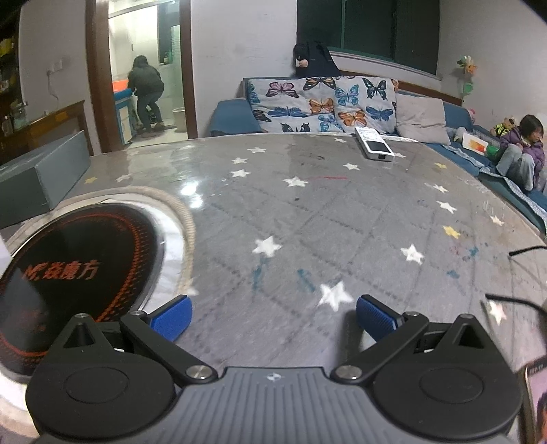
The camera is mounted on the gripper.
- is the point at 255,312 closer than 6.3 centimeters to the camera
= no
- Camera distance of the point at 200,357 in cm? Just the number.
= 12.9
- Less than 400 centimeters from the camera: is that where the point at 197,102 is?
= yes
- Camera-to-point at 120,188 range in cm? Just the number.
= 29.7
- Which sits in front relative to the camera, the point at 471,222 or the point at 204,32?
= point at 471,222
- From the camera, how far is the point at 106,93 in cm? Just the number.
= 154.0
